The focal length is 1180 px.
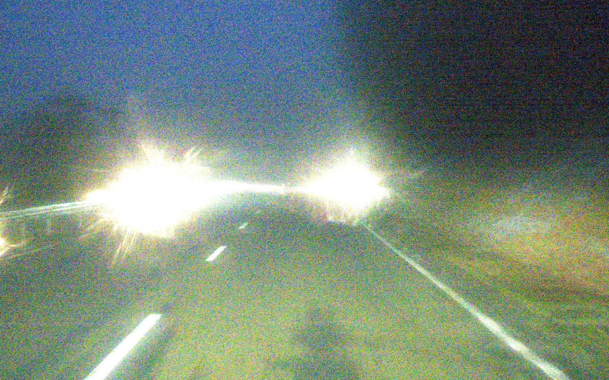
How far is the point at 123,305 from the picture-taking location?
13440mm

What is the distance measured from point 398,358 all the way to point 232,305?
4168 millimetres

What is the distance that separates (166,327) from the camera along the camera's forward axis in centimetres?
1157

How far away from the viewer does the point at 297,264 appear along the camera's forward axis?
19.3 m

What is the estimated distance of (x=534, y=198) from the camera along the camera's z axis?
24220 mm

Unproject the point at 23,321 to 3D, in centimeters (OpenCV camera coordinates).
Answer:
(-286, 133, 1208)

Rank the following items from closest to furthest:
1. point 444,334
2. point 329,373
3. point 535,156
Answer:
point 329,373, point 444,334, point 535,156

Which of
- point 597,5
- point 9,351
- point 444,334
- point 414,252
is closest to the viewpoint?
point 9,351

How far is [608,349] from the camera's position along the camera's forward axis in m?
9.73

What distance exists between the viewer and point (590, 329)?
11.0 meters

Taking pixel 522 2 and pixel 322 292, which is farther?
pixel 522 2

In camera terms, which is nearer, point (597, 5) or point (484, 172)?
point (597, 5)

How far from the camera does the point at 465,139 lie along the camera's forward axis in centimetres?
4884

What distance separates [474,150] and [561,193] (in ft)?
79.9

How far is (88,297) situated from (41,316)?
1.91 metres

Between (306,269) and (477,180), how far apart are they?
20.0m

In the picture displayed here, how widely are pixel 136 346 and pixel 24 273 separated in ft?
27.3

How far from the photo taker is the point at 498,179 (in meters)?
32.6

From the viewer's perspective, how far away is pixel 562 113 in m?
32.6

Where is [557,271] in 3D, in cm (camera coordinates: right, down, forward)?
(346, 110, 1614)

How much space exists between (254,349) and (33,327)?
9.48 ft

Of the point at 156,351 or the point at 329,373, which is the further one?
the point at 156,351

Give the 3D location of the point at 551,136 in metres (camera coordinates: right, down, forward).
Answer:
(6.69, -1.44, 32.09)
